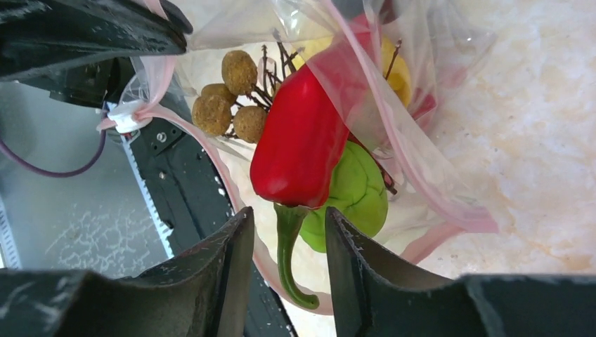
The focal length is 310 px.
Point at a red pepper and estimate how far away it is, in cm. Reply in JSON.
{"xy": [303, 140], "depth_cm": 14.5}
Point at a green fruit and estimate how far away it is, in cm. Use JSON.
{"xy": [355, 193], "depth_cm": 17.3}
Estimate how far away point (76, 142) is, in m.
0.510
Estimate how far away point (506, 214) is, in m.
0.272
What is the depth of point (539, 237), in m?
0.262
